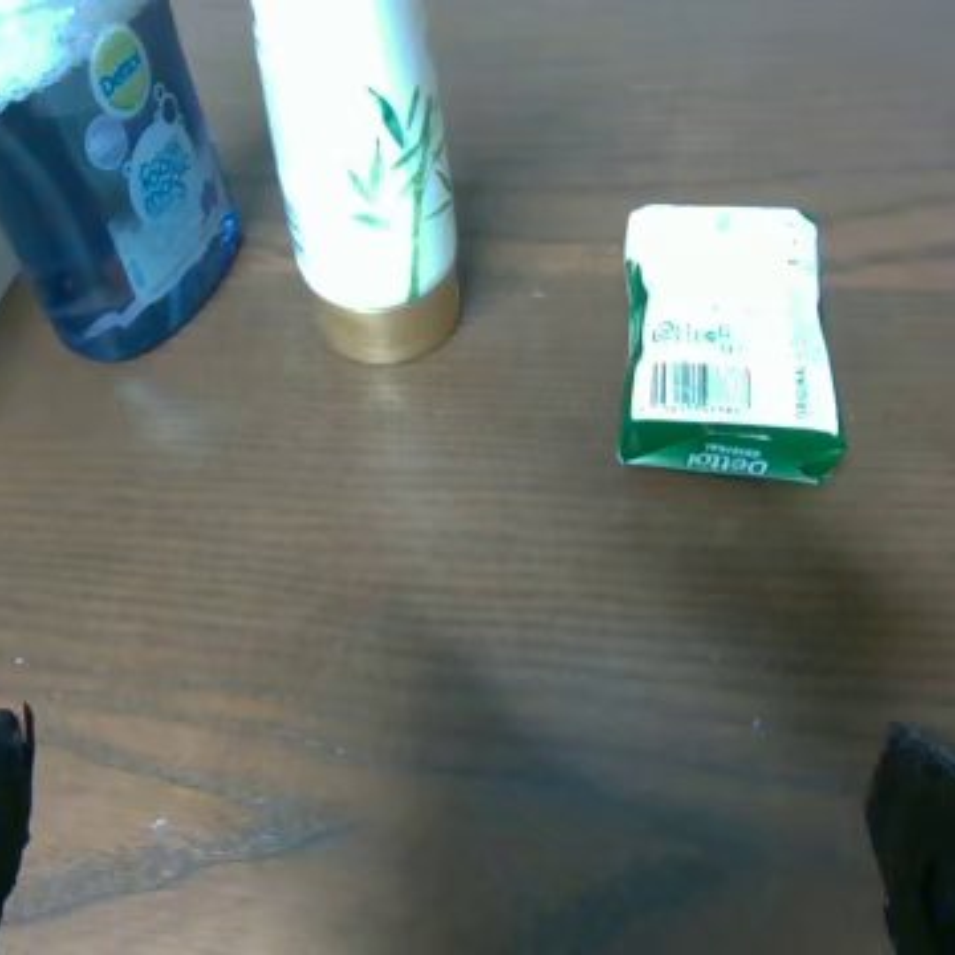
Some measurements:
the blue bottle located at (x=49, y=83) depth along approach from the jaw tips (inches) = 6.4
horizontal and vertical fingertip correction for the blue bottle (inches; count right and up as positive) = (-4.0, +2.8)
